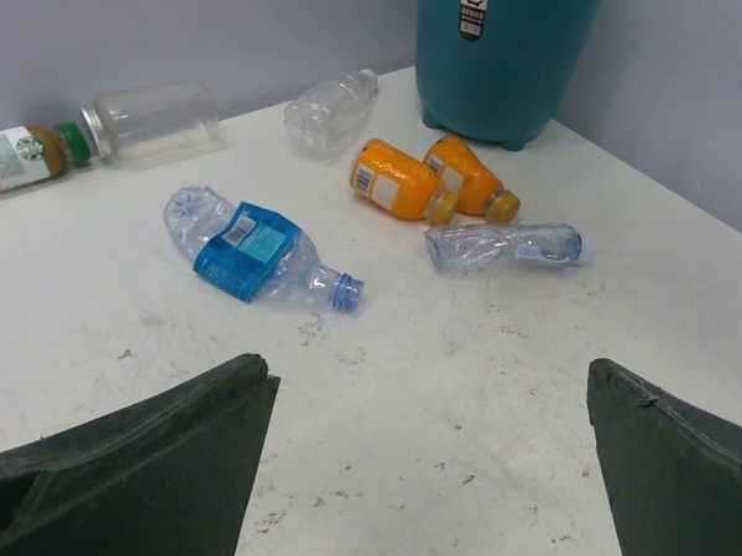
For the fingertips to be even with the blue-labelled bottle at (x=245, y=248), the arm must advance 27.9 cm.
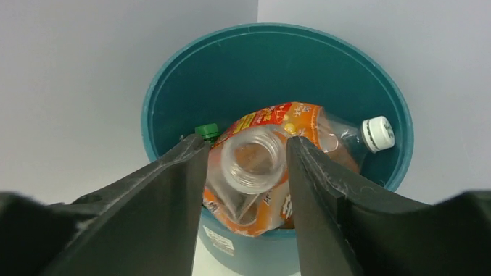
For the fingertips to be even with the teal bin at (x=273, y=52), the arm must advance 21.1 cm.
